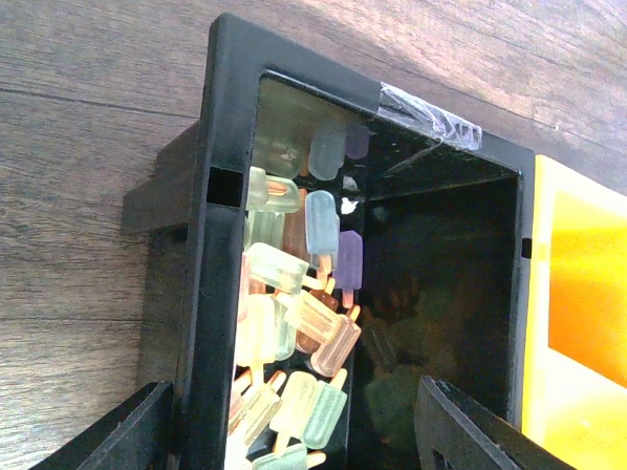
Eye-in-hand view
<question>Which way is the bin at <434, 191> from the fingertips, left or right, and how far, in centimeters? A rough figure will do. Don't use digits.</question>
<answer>Right by five centimetres.</answer>
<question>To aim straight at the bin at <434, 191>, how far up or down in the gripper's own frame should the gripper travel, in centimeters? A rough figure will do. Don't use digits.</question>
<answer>Up by three centimetres.</answer>
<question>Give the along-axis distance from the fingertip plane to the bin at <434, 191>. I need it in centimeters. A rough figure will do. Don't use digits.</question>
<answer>Eight centimetres.</answer>
